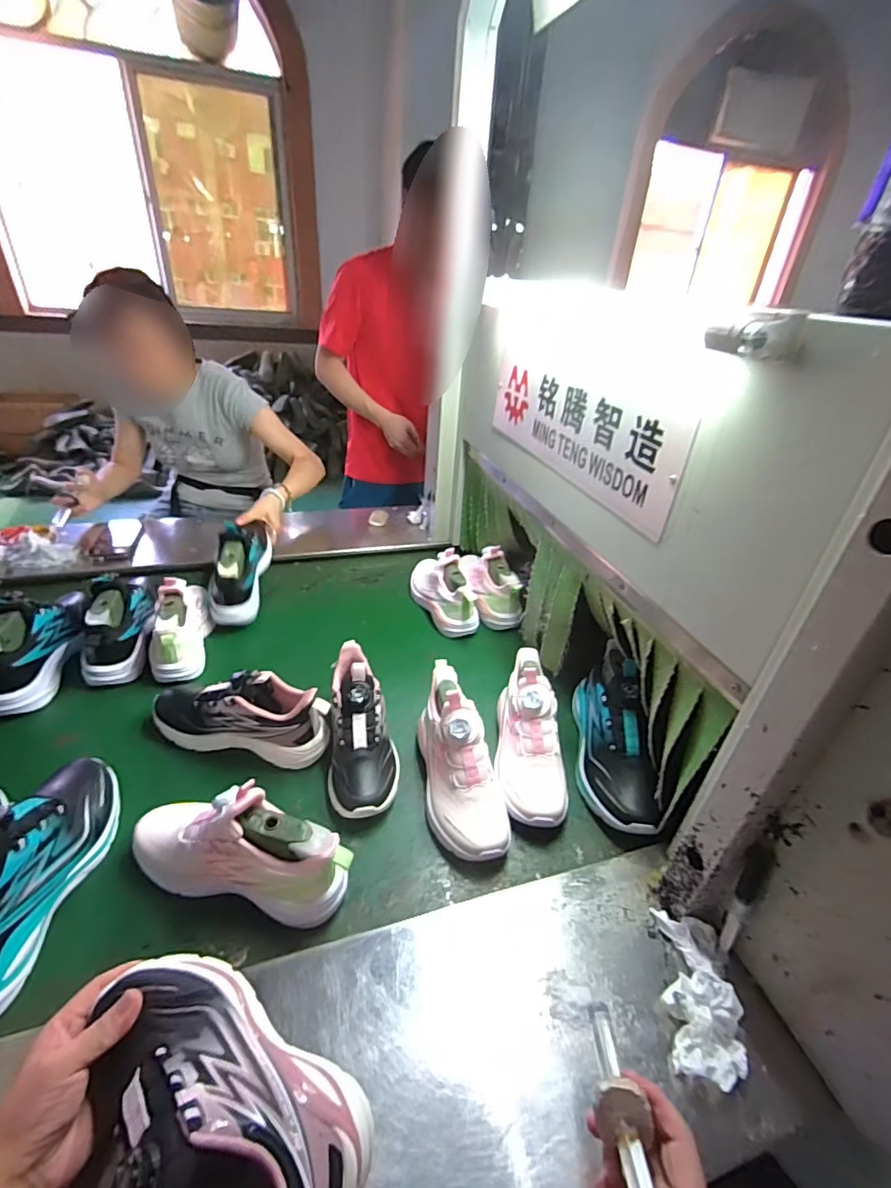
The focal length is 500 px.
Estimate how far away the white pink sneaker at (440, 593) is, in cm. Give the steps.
Edge pixels: (427, 558), (461, 638)
Actual size parallel to the image plane ≈ 17.4 cm
Size in the image = √((461 − 427)² + (638 − 558)²) = 87 px
Depth = focal length × actual size / size in the image = 500 × 17.4 / 87 = 100.0 cm
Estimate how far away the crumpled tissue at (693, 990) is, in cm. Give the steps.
Edge pixels: (696, 919), (720, 1091)
Actual size parallel to the image plane ≈ 16.1 cm
Size in the image = √((720 − 696)² + (1091 − 919)²) = 174 px
Depth = focal length × actual size / size in the image = 500 × 16.1 / 174 = 46.3 cm
